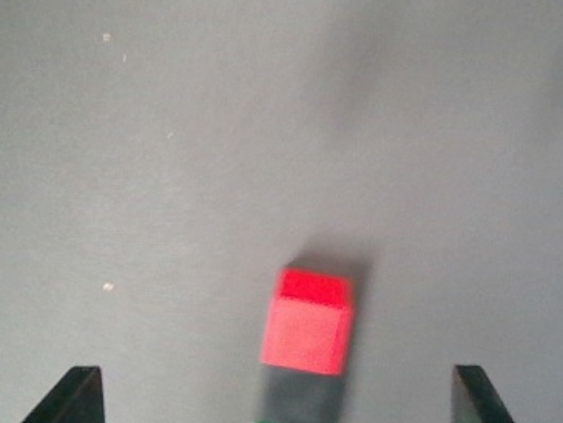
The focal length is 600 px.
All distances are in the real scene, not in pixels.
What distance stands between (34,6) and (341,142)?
162mm

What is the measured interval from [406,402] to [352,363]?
3.7 cm

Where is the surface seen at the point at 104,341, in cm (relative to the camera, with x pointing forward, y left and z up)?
(32.9, 9.5, -7.0)

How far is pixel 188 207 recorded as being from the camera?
0.306 m

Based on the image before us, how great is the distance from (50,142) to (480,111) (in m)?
0.214

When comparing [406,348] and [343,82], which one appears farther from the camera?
[406,348]

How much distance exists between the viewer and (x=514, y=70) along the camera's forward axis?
27.7 cm

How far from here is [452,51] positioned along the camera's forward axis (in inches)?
10.89

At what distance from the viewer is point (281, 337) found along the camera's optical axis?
291 millimetres

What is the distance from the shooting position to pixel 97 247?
31.6 cm

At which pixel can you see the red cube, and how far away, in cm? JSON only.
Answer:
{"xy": [309, 321], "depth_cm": 28.7}

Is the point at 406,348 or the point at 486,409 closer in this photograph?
the point at 486,409

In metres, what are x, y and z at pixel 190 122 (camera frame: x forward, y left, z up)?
(0.295, 0.045, 0.044)

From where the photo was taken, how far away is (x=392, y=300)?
312 millimetres

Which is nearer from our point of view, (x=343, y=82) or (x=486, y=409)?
(x=486, y=409)

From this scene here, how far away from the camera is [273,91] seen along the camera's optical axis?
0.944 ft

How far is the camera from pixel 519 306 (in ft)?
1.008
